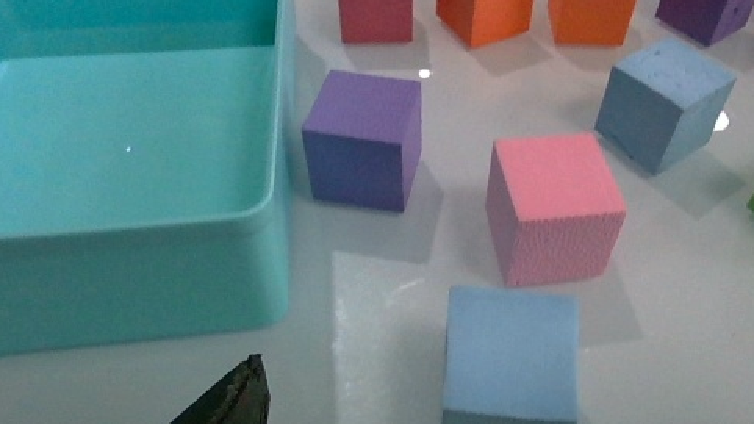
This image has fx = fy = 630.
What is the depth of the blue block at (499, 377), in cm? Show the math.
Actual size: about 5.4 cm
Edge pixels: (445, 372), (576, 384)
Size in pixels = sqrt((576 - 445)^2 + (384 - 372)^2) = 132 px
Depth = focal length * actual size / size in pixels = 630 * 5.4 / 132 = 25.8 cm
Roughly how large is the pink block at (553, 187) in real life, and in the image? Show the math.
Actual size: about 8.2 cm
Edge pixels: (549, 137), (561, 280)
Size in pixels = sqrt((561 - 549)^2 + (280 - 137)^2) = 144 px
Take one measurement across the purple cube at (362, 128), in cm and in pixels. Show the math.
Actual size: about 7.8 cm
Edge pixels: (352, 203), (369, 76)
Size in pixels = sqrt((369 - 352)^2 + (203 - 76)^2) = 128 px
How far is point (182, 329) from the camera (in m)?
0.32
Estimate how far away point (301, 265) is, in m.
0.37
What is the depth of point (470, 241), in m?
0.38
